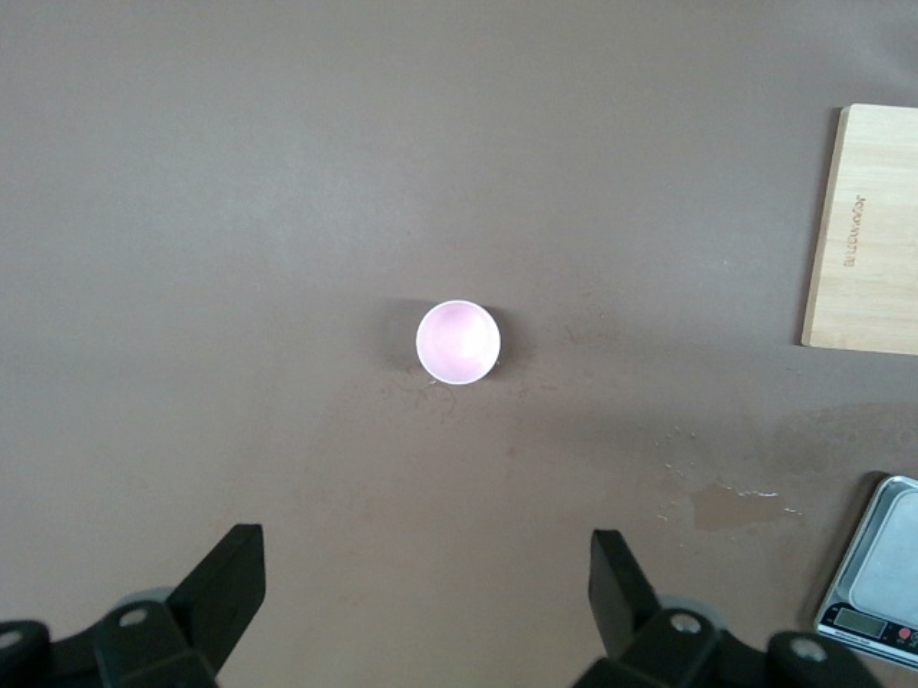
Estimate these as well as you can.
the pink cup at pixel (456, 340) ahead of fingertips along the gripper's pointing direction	0.408 metres
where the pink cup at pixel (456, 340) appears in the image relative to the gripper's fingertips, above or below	above
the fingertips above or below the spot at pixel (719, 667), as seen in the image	above
